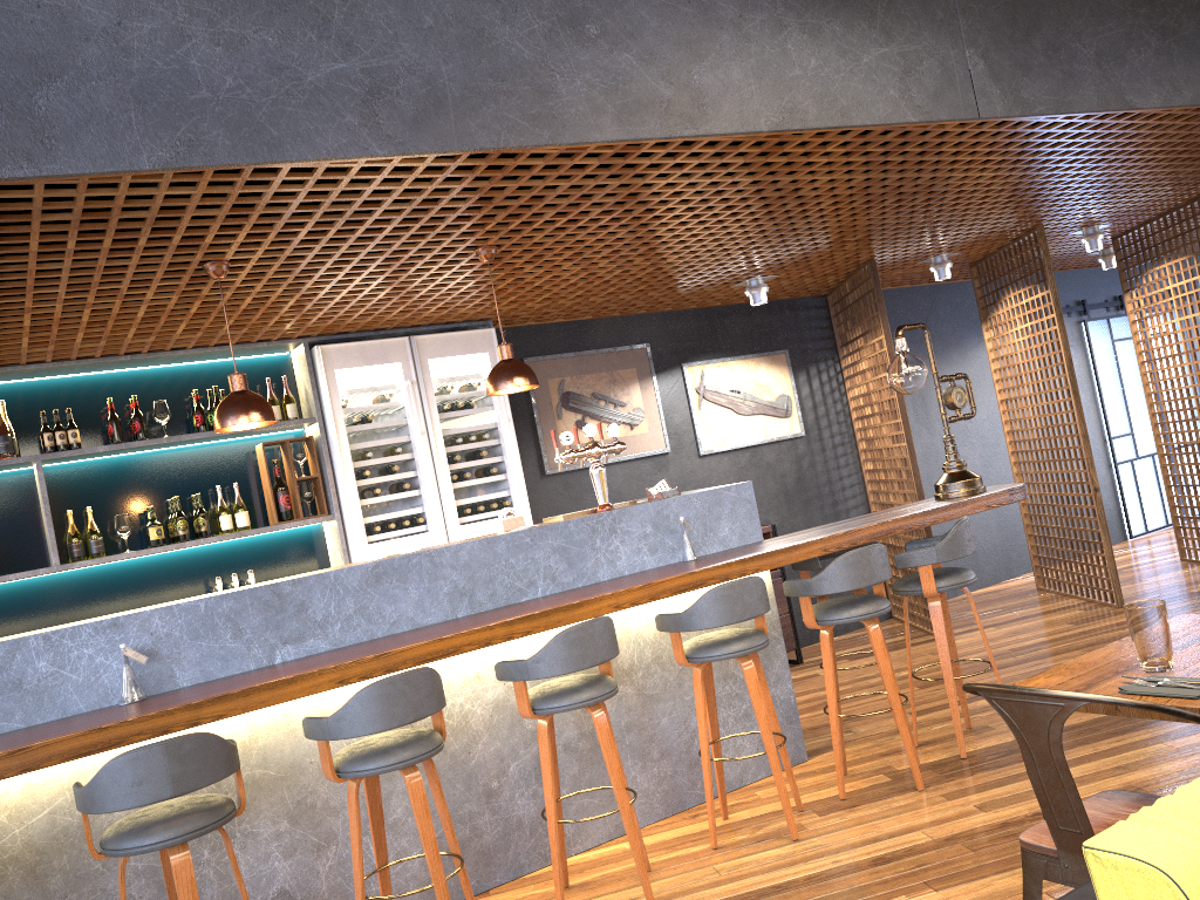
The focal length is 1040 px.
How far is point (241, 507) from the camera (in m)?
5.878
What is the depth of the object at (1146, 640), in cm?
274.3
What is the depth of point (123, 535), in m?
5.508
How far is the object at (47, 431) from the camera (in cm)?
541.2
